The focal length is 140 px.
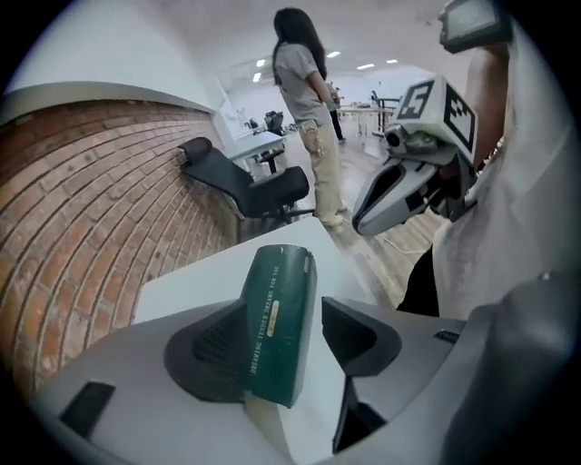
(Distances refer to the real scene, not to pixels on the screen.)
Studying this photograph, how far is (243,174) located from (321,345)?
4.175ft

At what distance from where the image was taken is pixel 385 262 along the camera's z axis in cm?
92.0

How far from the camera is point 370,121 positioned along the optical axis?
258.5 cm

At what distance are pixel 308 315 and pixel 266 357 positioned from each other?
0.188 ft

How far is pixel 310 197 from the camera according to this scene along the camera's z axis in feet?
5.629

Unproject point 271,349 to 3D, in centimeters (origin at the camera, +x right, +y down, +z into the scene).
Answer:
(-1.5, 10.3, 10.0)

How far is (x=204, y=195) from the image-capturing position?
3.259ft

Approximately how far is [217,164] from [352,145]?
2978 millimetres

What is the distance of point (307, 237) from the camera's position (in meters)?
0.280

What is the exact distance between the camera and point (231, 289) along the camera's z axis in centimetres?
24.3

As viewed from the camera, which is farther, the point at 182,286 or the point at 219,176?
the point at 219,176

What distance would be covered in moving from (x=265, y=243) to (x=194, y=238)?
2.159ft

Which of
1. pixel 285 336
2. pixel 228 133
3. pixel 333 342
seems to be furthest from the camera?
pixel 228 133

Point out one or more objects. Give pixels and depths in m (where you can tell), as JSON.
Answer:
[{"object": "packet", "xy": [277, 318], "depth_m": 0.118}, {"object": "person", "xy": [309, 119]}]

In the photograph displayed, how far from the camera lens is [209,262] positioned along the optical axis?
0.303 m

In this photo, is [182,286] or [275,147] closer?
[182,286]

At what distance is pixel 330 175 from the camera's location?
969 millimetres

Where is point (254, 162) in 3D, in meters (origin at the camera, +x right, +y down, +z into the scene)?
(-0.895, -1.880, 3.310)
